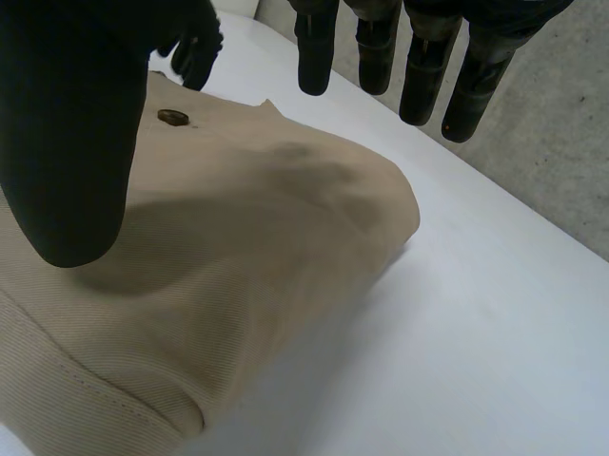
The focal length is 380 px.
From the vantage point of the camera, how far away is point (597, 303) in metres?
0.385

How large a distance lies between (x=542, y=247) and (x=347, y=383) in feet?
1.234

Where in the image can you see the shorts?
[247, 247]

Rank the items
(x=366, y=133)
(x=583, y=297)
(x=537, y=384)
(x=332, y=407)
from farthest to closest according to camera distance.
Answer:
(x=366, y=133) → (x=583, y=297) → (x=537, y=384) → (x=332, y=407)

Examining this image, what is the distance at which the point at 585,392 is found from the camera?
10.10 inches

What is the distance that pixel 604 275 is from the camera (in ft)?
1.521

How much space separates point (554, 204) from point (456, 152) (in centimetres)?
16.5

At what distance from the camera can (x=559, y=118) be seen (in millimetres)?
518

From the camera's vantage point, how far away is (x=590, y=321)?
1.131 feet

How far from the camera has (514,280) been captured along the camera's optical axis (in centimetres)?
34.7

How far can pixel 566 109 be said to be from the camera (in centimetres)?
51.1

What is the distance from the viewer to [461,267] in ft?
1.066

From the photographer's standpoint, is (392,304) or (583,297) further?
(583,297)

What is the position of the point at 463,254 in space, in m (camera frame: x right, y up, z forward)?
(0.151, -0.027, 0.348)

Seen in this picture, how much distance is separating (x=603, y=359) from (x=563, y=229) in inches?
11.41

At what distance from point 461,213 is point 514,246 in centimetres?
6.7

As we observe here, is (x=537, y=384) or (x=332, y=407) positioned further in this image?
(x=537, y=384)

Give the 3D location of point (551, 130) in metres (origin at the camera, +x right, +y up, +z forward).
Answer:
(0.355, 0.134, 0.527)
